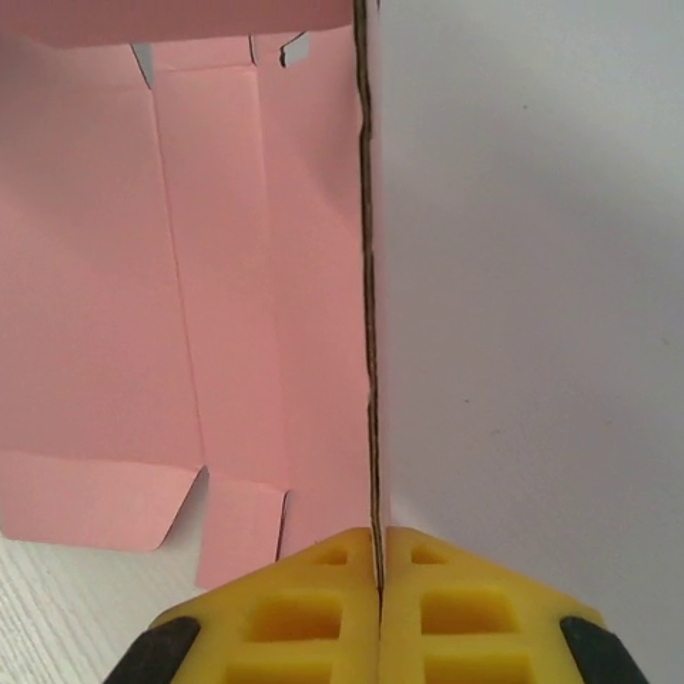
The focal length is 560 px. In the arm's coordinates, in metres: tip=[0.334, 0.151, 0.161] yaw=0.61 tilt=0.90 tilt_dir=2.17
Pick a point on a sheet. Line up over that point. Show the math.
Sheet: at (103, 285)
Where the gripper would land: (374, 585)
Offset right in the image ~ -0.097 m
Offset up in the image ~ 0.096 m
Image right, in the arm's axes = (cos(yaw), sin(yaw)) = (cos(0.61), sin(0.61)) = (0.820, 0.573)
Image up, in the arm's axes = (-sin(yaw), cos(yaw)) = (-0.573, 0.820)
Move = offset right * image right + offset up * image up = -0.097 * (0.820, 0.573) + 0.096 * (-0.573, 0.820) = (-0.135, 0.023) m
Target = tip + move = (0.334, 0.151) + (-0.135, 0.023) = (0.199, 0.174) m
Length of the move = sqrt((-0.135)**2 + 0.023**2) = 0.137 m
Lined up before moving (within 0.02 m)? 0.137 >= 0.02, so no
